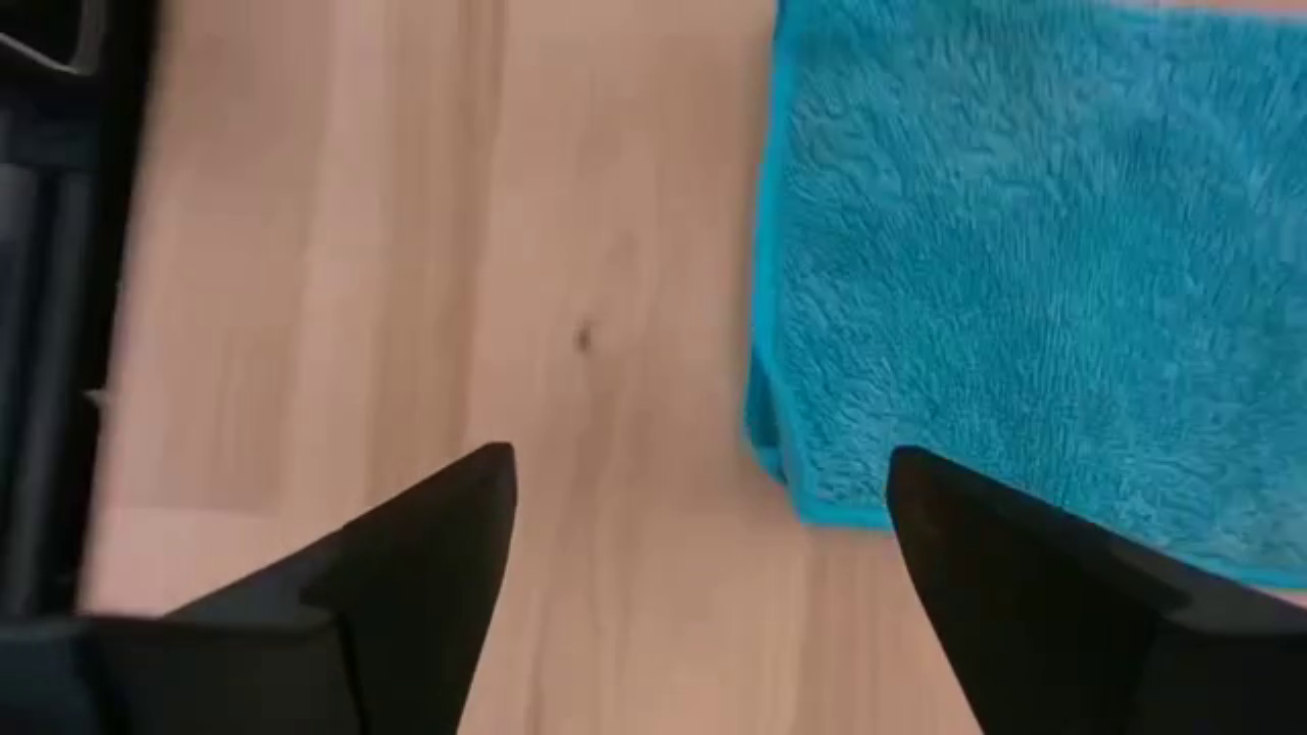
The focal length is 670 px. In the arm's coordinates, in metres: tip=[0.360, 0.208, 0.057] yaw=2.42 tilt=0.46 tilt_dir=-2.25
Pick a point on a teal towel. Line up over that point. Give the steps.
Teal towel: pixel (1032, 254)
Spot straight below the gripper: (699, 464)
Gap right in the picture ≈ 0.090 m
Gap up in the picture ≈ 0.057 m
Picture right, in the arm's axes = (cos(yaw), sin(yaw)) = (cos(2.42), sin(2.42)) = (-0.751, 0.661)
Picture up, in the arm's axes = (-sin(yaw), cos(yaw)) = (-0.661, -0.751)
Move = gap right · picture right + gap up · picture up = 0.090 · (-0.751, 0.661) + 0.057 · (-0.661, -0.751) = (-0.105, 0.017) m
Goal = tip + move = (0.360, 0.208) + (-0.105, 0.017) = (0.255, 0.225) m
Length of the move = √((-0.105)² + 0.017²) = 0.106 m
Already lined up (within 0.02 m)? 0.106 ≥ 0.02, so no
